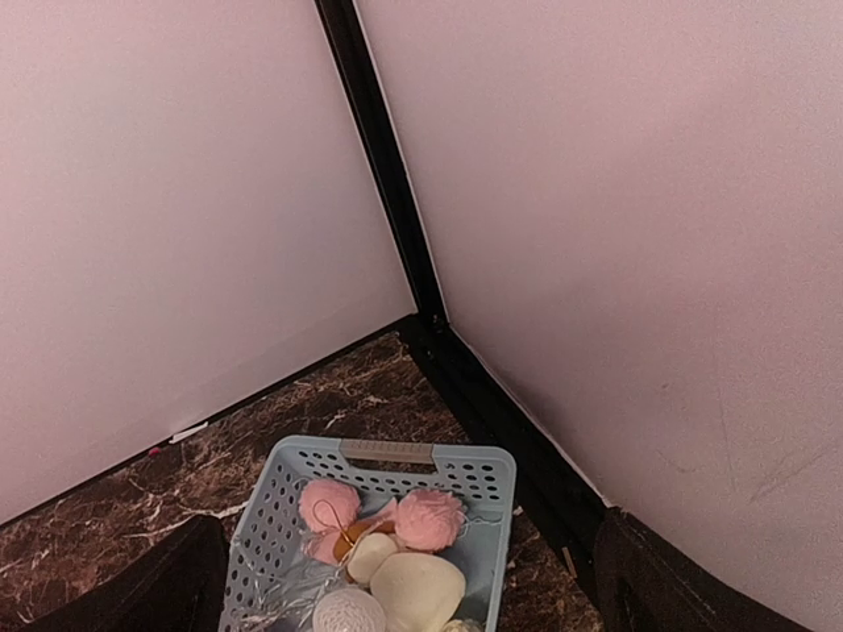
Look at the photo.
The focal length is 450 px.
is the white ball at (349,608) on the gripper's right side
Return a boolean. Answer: false
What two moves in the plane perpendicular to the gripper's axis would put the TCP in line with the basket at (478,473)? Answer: right by 0.052 m / down by 0.163 m
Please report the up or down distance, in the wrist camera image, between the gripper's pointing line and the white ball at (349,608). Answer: down by 0.205 m
